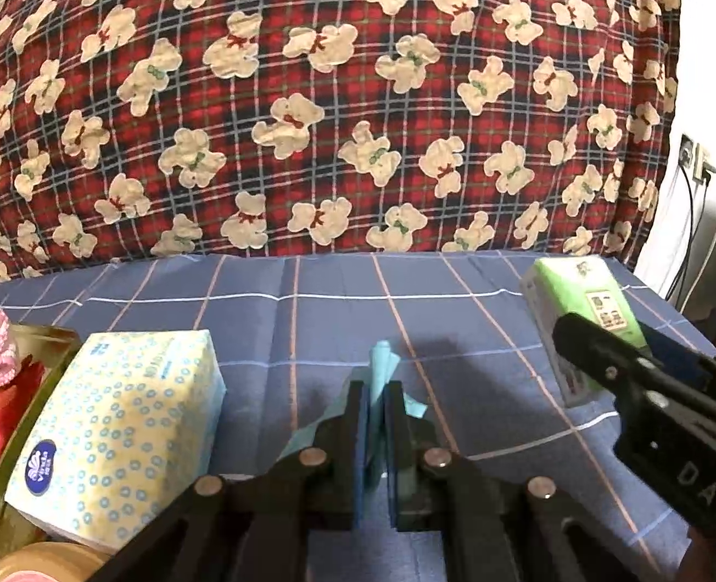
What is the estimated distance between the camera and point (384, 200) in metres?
0.393

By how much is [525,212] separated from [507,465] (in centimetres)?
36.5

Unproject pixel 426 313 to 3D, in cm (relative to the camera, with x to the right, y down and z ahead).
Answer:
(6.3, 2.0, 30.2)

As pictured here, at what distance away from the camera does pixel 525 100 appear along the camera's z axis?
34.0 cm

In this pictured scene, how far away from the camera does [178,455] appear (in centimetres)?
11.5

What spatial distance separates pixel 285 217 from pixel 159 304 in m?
0.175

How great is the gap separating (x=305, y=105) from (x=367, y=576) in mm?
382

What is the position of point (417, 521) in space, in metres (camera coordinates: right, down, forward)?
(0.012, 0.050, 0.060)

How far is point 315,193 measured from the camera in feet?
1.227

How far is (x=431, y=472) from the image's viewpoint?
0.069 meters

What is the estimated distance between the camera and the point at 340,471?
0.240 feet

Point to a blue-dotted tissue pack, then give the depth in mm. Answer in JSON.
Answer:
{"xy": [121, 425], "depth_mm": 109}

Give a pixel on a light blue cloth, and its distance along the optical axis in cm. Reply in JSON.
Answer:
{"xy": [383, 366], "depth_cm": 12.0}

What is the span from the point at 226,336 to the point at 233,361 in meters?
0.033

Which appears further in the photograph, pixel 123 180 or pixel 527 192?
pixel 527 192

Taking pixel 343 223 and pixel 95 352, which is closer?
pixel 95 352

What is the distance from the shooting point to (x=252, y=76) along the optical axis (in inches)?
10.97

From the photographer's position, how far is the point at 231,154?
1.056 ft

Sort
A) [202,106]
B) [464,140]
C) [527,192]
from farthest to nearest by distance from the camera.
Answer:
[527,192] → [464,140] → [202,106]
